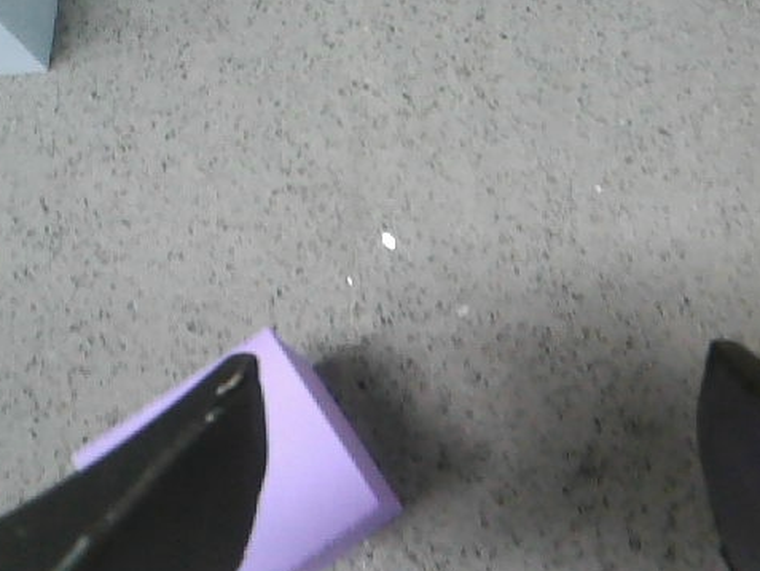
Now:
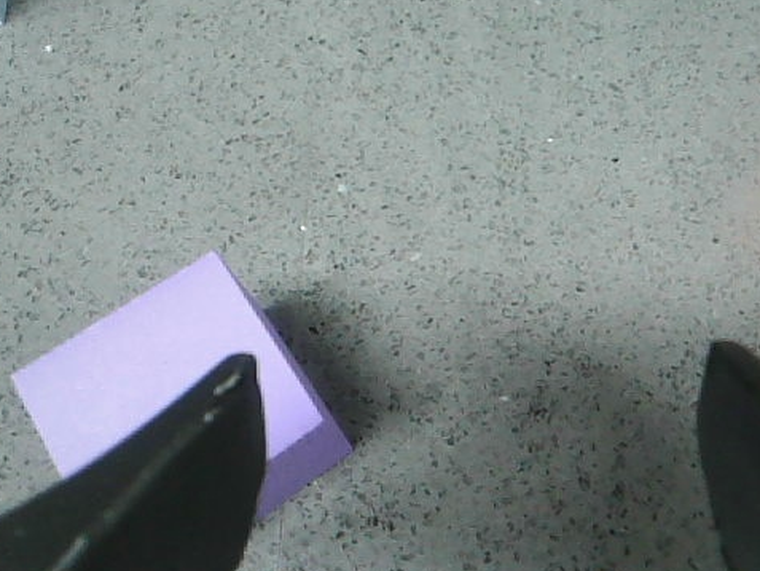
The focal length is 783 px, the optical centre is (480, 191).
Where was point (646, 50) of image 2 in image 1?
[696, 92]
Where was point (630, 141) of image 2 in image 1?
[680, 189]
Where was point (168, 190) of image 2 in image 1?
[216, 242]
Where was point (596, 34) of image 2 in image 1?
[645, 76]
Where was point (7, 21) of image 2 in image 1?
[51, 68]
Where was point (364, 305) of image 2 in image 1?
[412, 361]
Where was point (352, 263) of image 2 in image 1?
[400, 318]
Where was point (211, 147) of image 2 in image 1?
[257, 198]
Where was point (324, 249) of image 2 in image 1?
[371, 303]
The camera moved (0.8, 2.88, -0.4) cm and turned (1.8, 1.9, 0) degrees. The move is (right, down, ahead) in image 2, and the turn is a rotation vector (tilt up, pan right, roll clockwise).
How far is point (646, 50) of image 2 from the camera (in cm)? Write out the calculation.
Match in image 1: (696, 92)
Lens distortion: small
Without the rotation = (696, 92) rotated by (-1.8, -1.9, 0) degrees = (668, 118)
Parallax in y = 118 - 50 = 68 px
Pixels from centre = 118 - 191 = -73 px
Depth = (focal length * move down - pixels from centre * move ahead) / parallax = (783 * 2.88 - (-73) * (-0.4)) / 68 = (2255.04 - 29.2) / 68 = 2225.84 / 68 = 32.7 cm
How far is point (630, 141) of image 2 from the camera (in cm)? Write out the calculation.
Match in image 1: (680, 189)
Lens distortion: small
Without the rotation = (680, 189) rotated by (-1.8, -1.9, 0) degrees = (653, 214)
Parallax in y = 214 - 141 = 73 px
Pixels from centre = 214 - 191 = 23 px
Depth = (focal length * move down - pixels from centre * move ahead) / parallax = (783 * 2.88 - 23 * (-0.4)) / 73 = (2255.04 - (-9.2)) / 73 = 2264.24 / 73 = 31.0 cm
